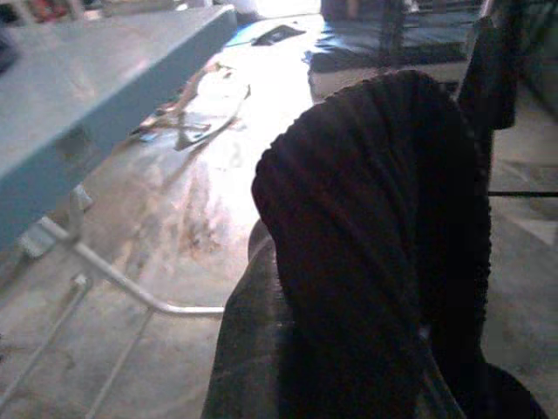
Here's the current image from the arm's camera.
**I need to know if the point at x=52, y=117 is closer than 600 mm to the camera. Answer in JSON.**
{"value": true}

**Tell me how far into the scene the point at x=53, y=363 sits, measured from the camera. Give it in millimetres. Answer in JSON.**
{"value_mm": 920}

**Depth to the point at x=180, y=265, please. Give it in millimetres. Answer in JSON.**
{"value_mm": 1106}

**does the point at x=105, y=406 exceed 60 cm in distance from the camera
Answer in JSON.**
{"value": true}

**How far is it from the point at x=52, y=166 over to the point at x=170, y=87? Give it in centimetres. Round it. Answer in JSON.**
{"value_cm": 16}

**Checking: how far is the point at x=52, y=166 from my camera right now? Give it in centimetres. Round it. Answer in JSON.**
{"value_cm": 24}

